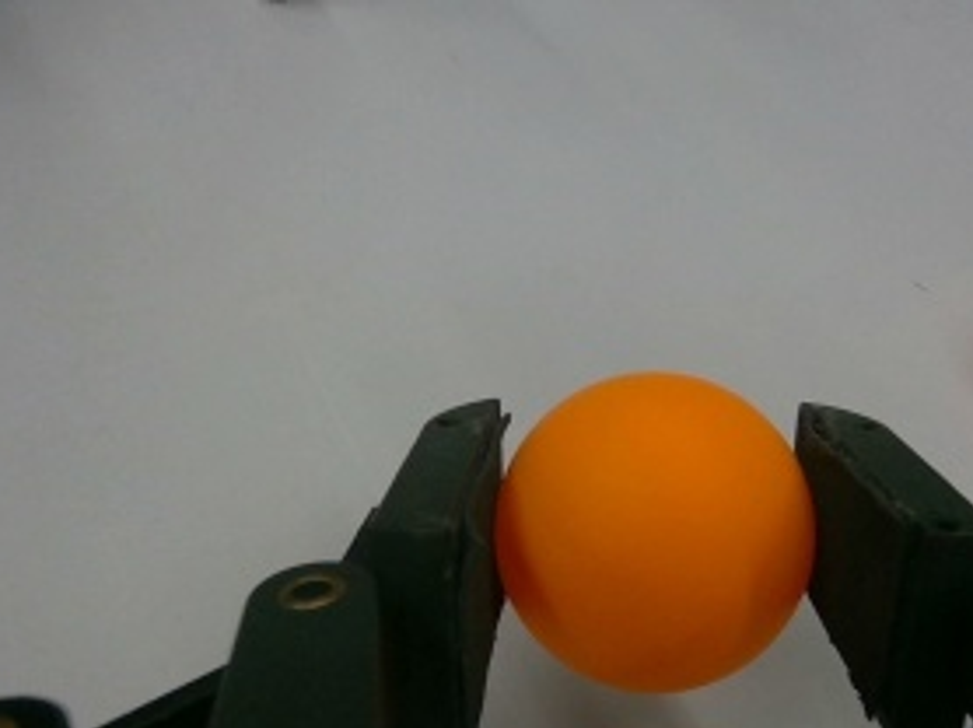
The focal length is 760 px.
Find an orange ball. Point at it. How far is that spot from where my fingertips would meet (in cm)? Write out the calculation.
Where the fingertips would meet: pixel (646, 463), depth ≈ 11.2 cm
Orange ball: pixel (656, 509), depth ≈ 7.9 cm
Forward = object depth - fingertip depth = 7.9 - 11.2 = -3.3 cm
Right of the fingertips ≈ -0.2 cm
Down from the fingertips ≈ 0.3 cm
Total distance = sqrt(forward^2 + right^2 + down^2) = sqrt((-3.3)^2 + (-0.2)^2 + 0.3^2) = 3.3 cm
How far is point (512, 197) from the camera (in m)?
0.196
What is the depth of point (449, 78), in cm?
22.0
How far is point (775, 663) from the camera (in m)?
0.137
